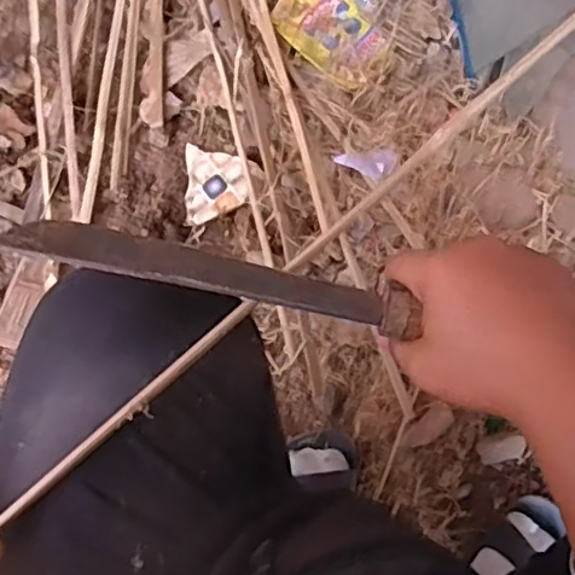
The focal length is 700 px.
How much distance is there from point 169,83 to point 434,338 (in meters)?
0.699

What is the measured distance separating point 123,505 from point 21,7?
876mm

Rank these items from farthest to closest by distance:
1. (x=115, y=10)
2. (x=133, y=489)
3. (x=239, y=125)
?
(x=115, y=10)
(x=239, y=125)
(x=133, y=489)

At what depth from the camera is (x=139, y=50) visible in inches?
38.50

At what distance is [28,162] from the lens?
957mm

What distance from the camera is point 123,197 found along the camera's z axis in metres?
0.922

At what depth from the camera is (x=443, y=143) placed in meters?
0.426

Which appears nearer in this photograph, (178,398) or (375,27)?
(178,398)

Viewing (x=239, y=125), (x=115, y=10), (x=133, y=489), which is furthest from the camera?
(x=115, y=10)

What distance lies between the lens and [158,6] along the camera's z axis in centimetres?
99.9

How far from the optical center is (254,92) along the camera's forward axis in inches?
36.02

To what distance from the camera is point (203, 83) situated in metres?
0.950

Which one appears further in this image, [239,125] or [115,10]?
[115,10]

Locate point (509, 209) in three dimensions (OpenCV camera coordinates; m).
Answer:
(0.279, -0.097, 0.862)

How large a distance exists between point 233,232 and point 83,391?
49.0 cm

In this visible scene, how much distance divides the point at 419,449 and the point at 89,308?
444 mm

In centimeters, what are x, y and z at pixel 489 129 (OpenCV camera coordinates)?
(25.6, -19.8, 87.3)

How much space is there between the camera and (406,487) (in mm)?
751

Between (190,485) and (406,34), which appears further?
(406,34)

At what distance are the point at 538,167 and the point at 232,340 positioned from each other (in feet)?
1.864

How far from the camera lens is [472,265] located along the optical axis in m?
0.356

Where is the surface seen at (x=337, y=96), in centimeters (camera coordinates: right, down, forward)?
(6.6, -24.6, 91.2)

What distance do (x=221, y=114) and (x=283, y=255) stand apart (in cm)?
23.5
